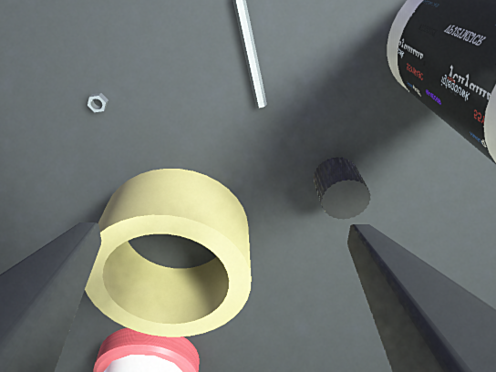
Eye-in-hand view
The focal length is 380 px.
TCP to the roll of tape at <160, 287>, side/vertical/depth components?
Left: 4.6 cm, down: 13.4 cm, forward: 11.0 cm
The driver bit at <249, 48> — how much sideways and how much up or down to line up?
Right: 1.3 cm, up: 3.2 cm
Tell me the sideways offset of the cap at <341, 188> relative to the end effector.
Right: 6.7 cm
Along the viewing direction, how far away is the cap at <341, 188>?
21.9 cm
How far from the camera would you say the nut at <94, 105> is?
22.4 cm
